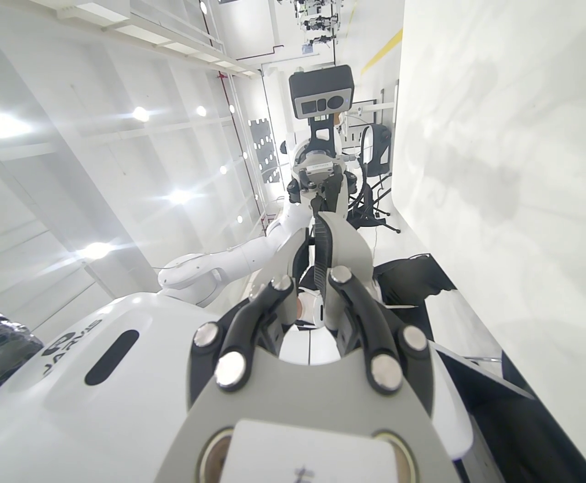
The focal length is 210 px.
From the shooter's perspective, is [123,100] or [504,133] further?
[123,100]

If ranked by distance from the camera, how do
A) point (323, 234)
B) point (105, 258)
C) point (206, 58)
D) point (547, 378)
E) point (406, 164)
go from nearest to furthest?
point (323, 234) < point (547, 378) < point (406, 164) < point (105, 258) < point (206, 58)

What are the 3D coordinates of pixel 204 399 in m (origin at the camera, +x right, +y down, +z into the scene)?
(-0.031, 0.051, 0.060)

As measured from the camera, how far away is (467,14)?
27.1cm

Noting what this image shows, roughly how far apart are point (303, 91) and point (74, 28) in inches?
193.96

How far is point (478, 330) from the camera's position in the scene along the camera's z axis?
1.178 meters

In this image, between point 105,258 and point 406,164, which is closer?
point 406,164

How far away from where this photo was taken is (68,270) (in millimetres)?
2529

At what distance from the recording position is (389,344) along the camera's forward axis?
0.235 ft

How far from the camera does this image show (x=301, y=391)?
0.062 metres

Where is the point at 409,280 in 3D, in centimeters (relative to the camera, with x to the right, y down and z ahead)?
(45.3, 24.8, 92.8)

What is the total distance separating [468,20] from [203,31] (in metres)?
7.763

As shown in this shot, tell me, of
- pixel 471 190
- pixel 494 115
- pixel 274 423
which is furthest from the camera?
pixel 471 190

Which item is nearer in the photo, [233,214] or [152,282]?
[152,282]

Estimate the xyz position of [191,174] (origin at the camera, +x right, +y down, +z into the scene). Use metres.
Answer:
(-2.917, -1.257, 4.964)

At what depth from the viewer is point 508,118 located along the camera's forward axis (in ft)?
0.745

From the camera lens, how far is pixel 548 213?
0.646 feet

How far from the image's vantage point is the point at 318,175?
10.14 inches

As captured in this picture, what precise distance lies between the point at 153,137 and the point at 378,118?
14.086ft

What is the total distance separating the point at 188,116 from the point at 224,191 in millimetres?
2053

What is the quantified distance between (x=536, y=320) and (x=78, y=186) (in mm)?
4225

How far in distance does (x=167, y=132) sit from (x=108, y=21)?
1.764 metres

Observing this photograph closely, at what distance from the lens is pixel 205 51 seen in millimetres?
5109
